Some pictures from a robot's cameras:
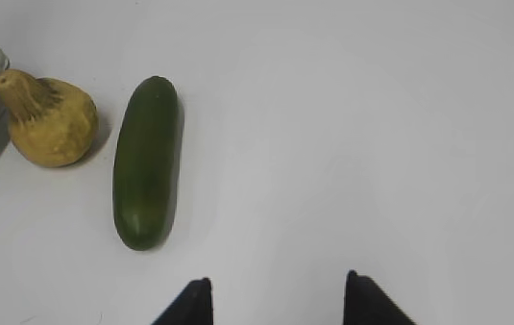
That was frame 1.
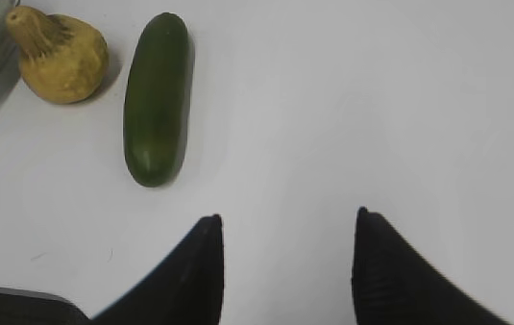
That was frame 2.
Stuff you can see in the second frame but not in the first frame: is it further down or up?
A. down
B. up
A.

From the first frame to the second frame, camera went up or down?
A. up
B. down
B.

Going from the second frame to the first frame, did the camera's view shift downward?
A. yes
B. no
B.

